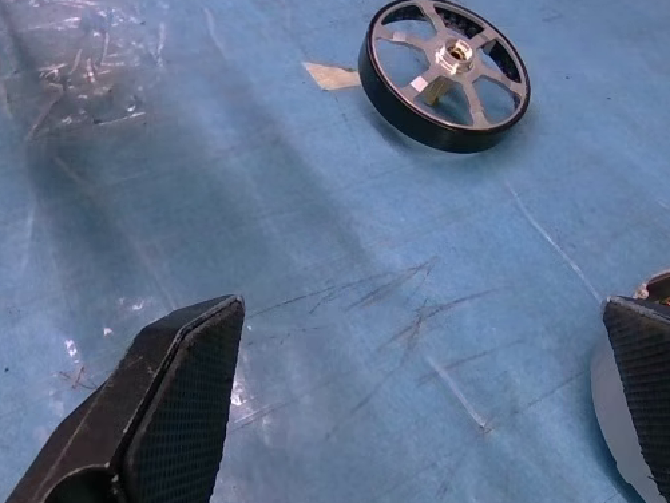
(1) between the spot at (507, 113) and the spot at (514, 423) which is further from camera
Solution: the spot at (507, 113)
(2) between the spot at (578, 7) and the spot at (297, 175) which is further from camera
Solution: the spot at (578, 7)
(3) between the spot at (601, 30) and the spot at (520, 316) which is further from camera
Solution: the spot at (601, 30)
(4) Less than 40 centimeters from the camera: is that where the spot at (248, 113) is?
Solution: yes
